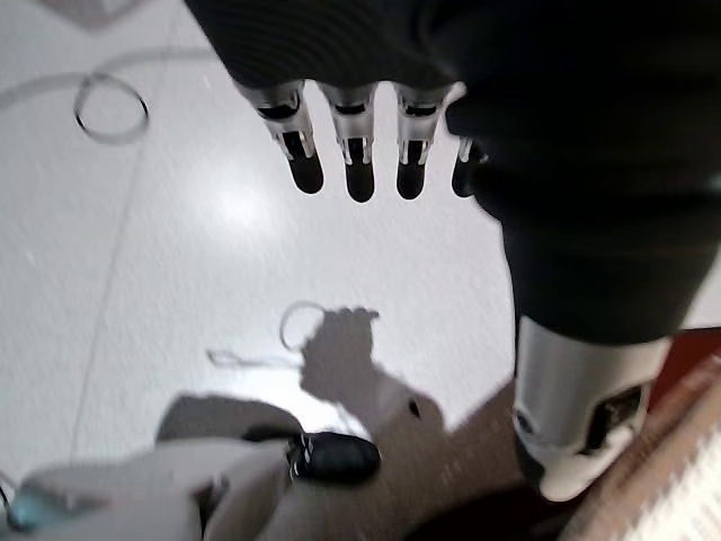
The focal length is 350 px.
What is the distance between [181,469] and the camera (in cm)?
19.9

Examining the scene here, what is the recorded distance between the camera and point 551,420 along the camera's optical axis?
0.076m

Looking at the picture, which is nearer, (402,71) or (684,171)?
(684,171)

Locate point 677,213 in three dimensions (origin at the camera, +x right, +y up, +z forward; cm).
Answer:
(4.2, 1.0, 4.8)

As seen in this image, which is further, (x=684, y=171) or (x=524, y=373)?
(x=524, y=373)

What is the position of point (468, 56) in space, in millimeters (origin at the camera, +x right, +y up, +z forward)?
(15, 35, 53)

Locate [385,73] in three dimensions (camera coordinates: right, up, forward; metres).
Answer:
(0.004, 0.049, 0.080)

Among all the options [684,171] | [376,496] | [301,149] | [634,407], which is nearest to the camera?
[684,171]

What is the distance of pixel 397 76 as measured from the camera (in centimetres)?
8.1

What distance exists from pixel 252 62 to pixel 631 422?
112 millimetres

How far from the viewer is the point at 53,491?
6.12 inches

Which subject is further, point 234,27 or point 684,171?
point 234,27

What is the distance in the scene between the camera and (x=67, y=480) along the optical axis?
0.166 meters

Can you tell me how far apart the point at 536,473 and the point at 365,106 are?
0.135 metres

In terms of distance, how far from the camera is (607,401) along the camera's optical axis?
0.225ft

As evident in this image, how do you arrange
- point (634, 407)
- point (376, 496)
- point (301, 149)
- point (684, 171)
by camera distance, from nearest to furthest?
1. point (684, 171)
2. point (634, 407)
3. point (301, 149)
4. point (376, 496)

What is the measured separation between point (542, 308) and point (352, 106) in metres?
0.110

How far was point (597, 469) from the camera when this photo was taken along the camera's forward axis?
8.2cm

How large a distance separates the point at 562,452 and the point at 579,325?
35 millimetres

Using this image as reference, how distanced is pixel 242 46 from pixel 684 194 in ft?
0.281

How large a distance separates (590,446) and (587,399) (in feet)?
0.046

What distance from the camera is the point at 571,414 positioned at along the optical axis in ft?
0.239

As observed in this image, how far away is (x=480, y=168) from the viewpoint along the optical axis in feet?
0.218
